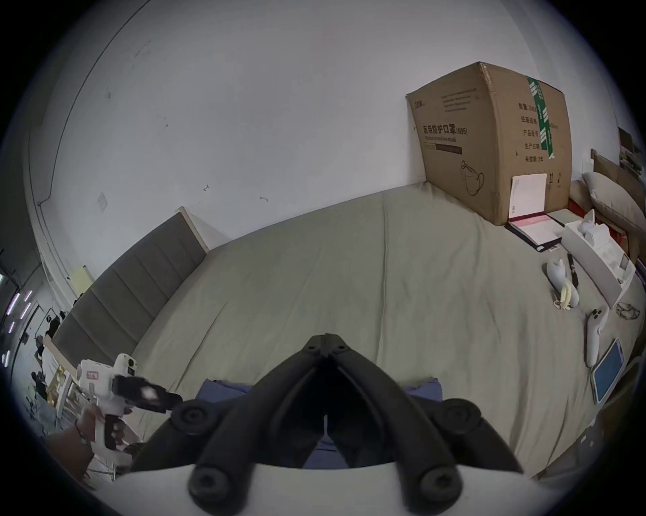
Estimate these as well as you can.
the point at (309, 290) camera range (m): 0.500
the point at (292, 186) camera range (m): 1.012
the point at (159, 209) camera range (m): 1.082
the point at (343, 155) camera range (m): 0.908
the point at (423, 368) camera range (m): 0.241
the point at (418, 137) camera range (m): 0.815
